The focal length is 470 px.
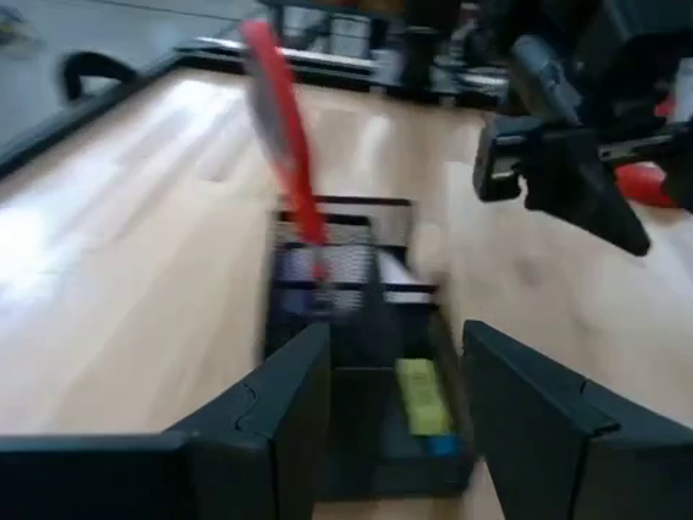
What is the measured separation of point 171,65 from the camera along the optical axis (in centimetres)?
71.3

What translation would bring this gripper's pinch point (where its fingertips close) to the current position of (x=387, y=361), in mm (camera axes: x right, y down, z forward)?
(4, 22, 84)

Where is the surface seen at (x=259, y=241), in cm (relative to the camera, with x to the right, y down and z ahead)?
(-7.2, -1.5, 39.3)

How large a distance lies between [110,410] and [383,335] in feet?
0.53

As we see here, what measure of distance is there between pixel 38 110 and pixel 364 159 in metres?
2.78

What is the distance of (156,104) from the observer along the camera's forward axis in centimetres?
60.9

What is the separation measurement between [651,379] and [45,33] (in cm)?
445.7

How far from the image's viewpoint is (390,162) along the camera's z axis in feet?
1.75

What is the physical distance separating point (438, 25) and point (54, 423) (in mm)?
647

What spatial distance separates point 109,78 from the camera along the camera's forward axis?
24.04 inches

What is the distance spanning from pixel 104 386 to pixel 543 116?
299 millimetres

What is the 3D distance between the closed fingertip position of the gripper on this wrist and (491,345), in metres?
0.02

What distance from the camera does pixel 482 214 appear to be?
0.46 m

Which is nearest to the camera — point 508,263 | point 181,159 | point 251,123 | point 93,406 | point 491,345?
point 491,345

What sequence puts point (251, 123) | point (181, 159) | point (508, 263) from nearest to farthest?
point (508, 263)
point (181, 159)
point (251, 123)

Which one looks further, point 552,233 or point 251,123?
point 251,123

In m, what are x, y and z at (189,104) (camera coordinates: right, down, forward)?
(-0.205, -0.203, 0.619)

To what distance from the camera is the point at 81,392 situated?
0.873 ft

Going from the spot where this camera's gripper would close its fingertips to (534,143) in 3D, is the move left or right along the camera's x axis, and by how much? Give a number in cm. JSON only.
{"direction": "right", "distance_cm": 9.7}

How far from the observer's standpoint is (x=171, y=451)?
3.5 cm

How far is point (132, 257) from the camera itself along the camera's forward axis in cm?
36.2

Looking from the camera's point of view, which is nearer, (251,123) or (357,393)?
(357,393)

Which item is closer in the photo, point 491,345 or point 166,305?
point 491,345

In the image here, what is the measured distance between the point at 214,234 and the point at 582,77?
291 millimetres

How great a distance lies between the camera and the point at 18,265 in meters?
0.34

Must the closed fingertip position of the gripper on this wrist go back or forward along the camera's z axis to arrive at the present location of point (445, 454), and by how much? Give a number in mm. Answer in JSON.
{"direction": "forward", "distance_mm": 139}

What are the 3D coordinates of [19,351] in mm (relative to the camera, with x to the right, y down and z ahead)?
(-197, 55, 285)
